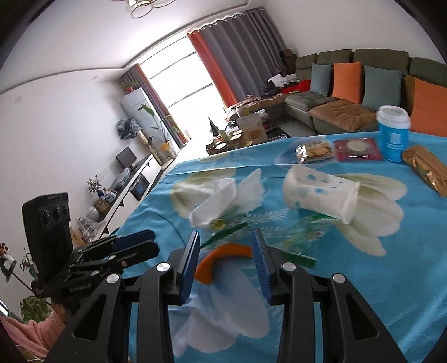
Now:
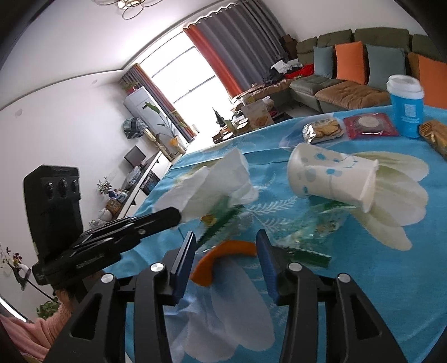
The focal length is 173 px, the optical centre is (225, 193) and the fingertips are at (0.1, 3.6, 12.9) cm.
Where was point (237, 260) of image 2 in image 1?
[235, 261]
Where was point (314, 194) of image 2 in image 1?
[304, 207]
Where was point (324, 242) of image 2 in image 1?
[311, 247]
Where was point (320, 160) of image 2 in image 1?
[311, 180]
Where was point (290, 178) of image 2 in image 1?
[285, 194]
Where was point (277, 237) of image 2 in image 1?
[271, 242]
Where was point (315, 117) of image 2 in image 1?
[309, 139]
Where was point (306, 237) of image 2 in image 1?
[295, 242]
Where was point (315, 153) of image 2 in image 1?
[307, 174]
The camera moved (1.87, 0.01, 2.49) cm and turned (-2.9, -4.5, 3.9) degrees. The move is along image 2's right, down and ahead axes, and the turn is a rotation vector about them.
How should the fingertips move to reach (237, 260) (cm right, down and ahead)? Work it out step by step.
Match in image 1: (235, 261)
Lens distortion: small
With the camera's turn undone = (235, 261) rotated by (2.9, 4.5, -3.9) degrees = (253, 250)
Shift in x = 253 - 237 = 16 px
Pixels from centre = 253 - 225 = 28 px
Depth = (focal length · move right - pixels from centre · move ahead) / shift = (173 · 1.87 - 28 · 2.49) / 16 = (323.51 - 69.72) / 16 = 253.79 / 16 = 15.9 cm
Right of the camera ≈ 1.2 cm
Down from the camera ≈ 6.5 cm
Offset = (right, down, depth) - fingertips = (1.2, 6.5, 15.9) - (0.1, 3.6, 12.9) = (1.1, 2.9, 3.0) cm
Between the fingers? no
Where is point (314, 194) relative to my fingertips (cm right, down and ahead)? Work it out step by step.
Match in image 1: (304, 207)
Lens distortion: small
With the camera's turn undone = (304, 207) rotated by (2.9, 4.5, -3.9) degrees = (321, 193)
Shift in x = 321 - 314 = 7 px, too small to triangulate
Depth by eye ≈ 11.3 cm
Right of the camera ≈ 6.5 cm
Down from the camera ≈ 0.0 cm
Offset = (right, down, depth) - fingertips = (6.5, 0.0, 11.3) - (0.1, 3.6, 12.9) = (6.4, -3.6, -1.6) cm
Between the fingers? no
